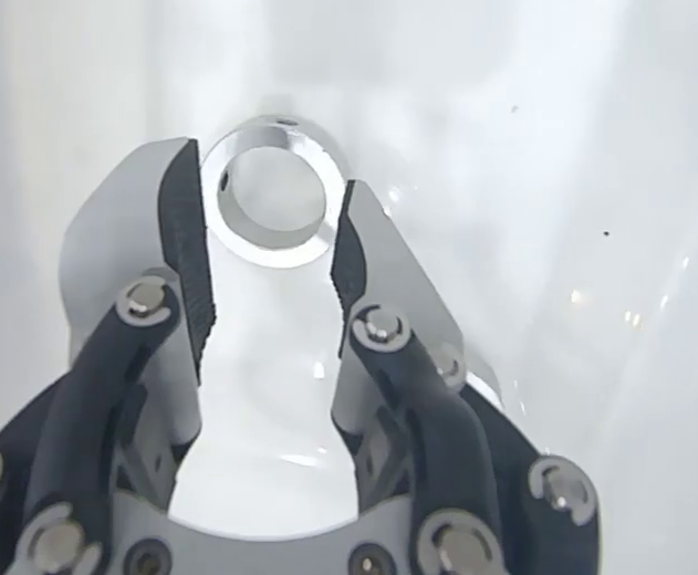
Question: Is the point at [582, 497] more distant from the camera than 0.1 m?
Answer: no

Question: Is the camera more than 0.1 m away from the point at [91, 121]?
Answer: yes

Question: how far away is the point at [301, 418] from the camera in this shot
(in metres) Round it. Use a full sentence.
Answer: From the viewpoint of this photo, the point at [301, 418] is 0.23 m away.

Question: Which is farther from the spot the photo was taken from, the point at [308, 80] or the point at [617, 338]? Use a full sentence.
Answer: Between the point at [617, 338] and the point at [308, 80], the one that lies farther from the camera is the point at [617, 338].

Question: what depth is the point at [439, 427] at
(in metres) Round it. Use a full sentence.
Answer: From the viewpoint of this photo, the point at [439, 427] is 0.08 m away.

